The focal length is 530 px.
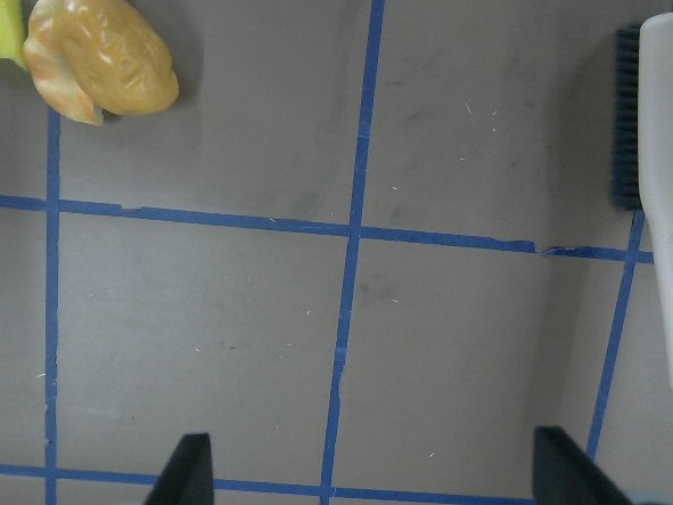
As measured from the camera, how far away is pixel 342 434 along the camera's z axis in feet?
1.541

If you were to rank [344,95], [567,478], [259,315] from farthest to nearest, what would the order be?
[259,315] → [344,95] → [567,478]

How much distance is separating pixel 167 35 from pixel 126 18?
0.053 metres

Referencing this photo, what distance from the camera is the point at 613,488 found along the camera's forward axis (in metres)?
0.114

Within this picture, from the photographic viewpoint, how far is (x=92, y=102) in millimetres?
384

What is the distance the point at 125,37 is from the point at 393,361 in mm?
324

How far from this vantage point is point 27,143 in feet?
1.354

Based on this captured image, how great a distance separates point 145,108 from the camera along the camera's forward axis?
1.222ft

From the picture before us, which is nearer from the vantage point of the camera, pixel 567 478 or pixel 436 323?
pixel 567 478

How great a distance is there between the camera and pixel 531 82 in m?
0.418

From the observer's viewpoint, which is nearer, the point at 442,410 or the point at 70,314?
the point at 70,314

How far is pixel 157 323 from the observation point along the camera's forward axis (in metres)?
0.443

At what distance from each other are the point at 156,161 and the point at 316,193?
0.129 meters

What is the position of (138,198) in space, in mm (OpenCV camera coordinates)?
(-160, -43, 423)

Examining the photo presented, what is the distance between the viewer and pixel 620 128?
42.8 cm

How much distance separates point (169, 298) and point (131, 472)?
16.7cm

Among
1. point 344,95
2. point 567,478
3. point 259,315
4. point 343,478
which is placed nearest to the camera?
point 567,478

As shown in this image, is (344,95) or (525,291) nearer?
(344,95)

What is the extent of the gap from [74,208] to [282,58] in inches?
8.07

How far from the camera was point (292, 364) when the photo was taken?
0.455 meters

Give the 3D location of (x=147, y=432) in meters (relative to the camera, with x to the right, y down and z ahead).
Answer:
(-0.166, 0.158, 0.462)

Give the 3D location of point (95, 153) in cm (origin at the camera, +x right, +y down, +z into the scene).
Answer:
(-19.2, -7.9, 41.6)

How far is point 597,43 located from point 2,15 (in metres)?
0.447
